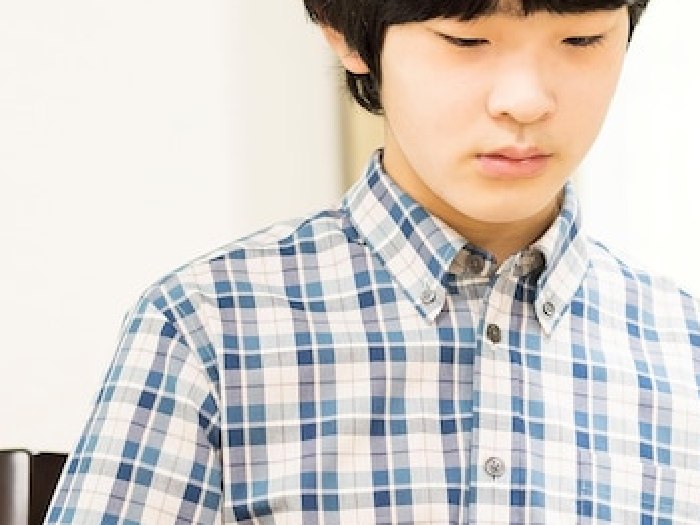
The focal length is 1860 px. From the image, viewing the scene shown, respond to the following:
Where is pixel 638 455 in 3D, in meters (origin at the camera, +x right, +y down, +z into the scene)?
(0.19, 0.13, 1.23)

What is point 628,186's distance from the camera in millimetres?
2491

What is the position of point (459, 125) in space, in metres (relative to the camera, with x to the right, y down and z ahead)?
(0.06, -0.08, 1.09)

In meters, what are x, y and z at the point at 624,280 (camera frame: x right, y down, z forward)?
(0.20, 0.01, 1.32)

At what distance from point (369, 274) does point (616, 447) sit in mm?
201

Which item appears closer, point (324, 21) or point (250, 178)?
point (324, 21)

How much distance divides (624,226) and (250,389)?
139 cm

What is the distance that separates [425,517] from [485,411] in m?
0.08

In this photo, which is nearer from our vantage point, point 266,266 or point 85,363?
point 266,266

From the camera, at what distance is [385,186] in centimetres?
123

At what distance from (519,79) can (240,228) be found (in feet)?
3.60

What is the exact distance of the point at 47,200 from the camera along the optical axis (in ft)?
6.52

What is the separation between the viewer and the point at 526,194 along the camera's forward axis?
1108 millimetres

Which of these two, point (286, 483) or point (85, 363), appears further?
point (85, 363)

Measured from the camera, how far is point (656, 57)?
99.4 inches

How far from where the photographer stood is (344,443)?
3.80 feet

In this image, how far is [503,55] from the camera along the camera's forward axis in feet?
3.53

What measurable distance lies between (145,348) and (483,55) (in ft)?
0.88

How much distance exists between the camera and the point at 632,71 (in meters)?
2.51

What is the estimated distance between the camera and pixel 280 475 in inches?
44.9

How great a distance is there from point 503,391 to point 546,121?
20 cm
